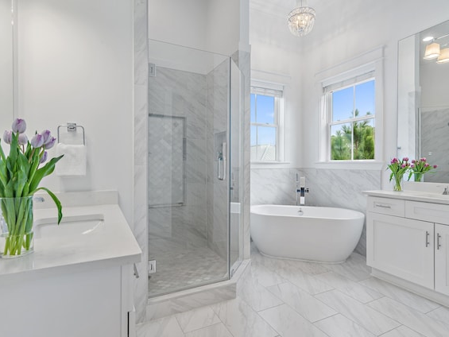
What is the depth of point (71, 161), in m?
1.663
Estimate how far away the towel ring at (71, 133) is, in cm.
174.2
